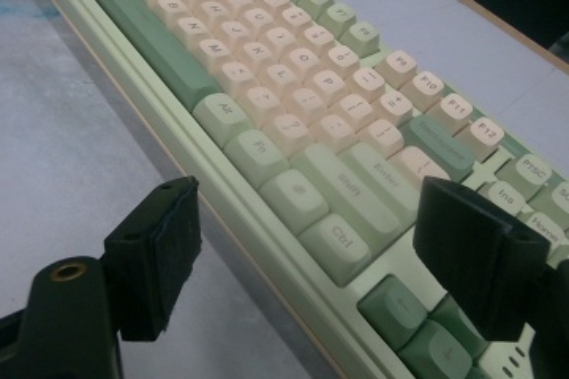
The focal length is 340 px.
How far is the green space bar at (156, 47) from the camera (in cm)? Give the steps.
Actual size: about 1.7 cm
Endpoints: (145, 58), (171, 35)
Size in the image = sqrt((171 - 145)^2 + (58 - 35)^2) = 35 px
Depth = focal length * actual size / size in the image = 340 * 1.7 / 35 = 16.5 cm
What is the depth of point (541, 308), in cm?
6.6
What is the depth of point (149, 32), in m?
0.159
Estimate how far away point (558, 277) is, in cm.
6.4
